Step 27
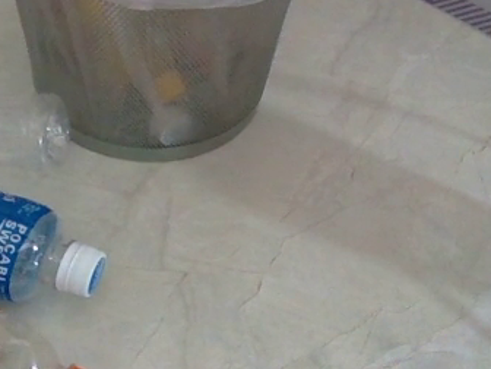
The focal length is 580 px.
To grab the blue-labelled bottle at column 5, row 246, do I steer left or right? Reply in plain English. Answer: It's left for the blue-labelled bottle at column 5, row 246.
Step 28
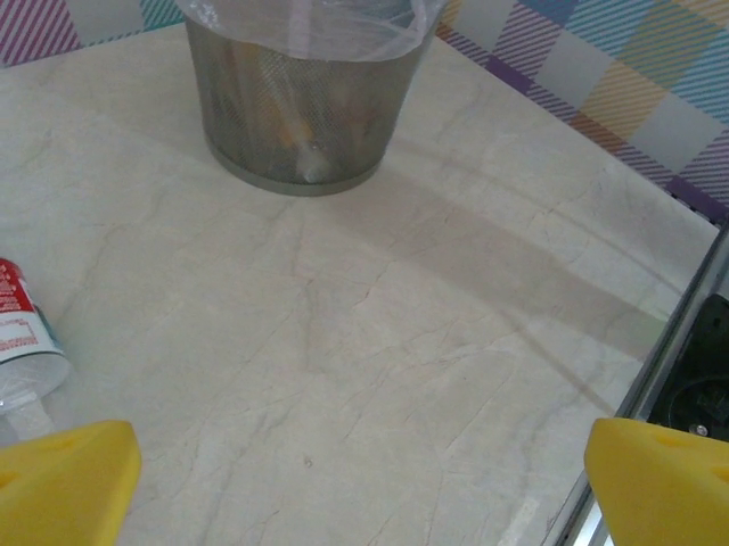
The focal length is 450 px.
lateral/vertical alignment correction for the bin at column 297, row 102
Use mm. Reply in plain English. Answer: That's 51 millimeters to the left and 38 millimeters up.
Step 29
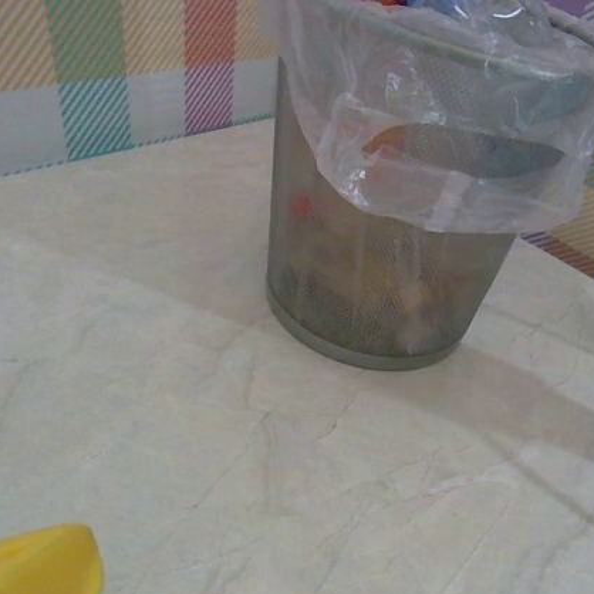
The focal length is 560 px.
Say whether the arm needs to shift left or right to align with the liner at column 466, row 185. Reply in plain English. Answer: Right, I think.
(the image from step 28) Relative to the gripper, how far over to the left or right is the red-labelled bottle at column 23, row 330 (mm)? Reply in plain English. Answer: Should be 218 millimeters to the left.
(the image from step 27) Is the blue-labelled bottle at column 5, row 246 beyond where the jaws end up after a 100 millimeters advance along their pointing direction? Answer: yes
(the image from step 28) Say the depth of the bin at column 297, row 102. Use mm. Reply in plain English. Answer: Estimated at 376 millimeters.
